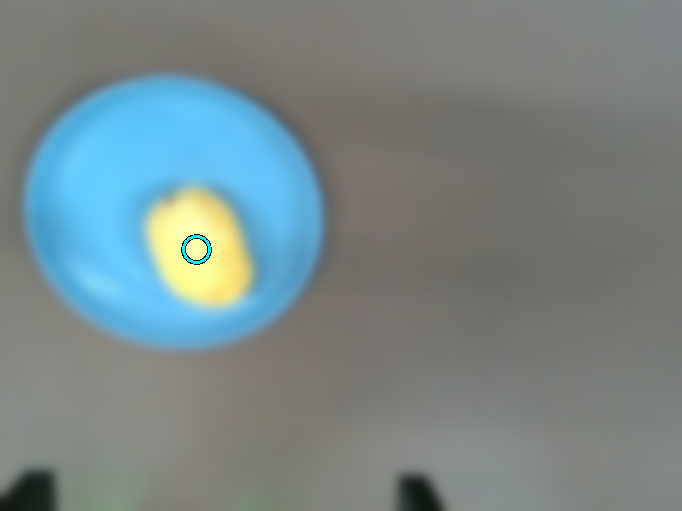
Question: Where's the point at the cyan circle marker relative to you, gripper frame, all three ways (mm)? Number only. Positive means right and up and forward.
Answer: -34, 53, 212

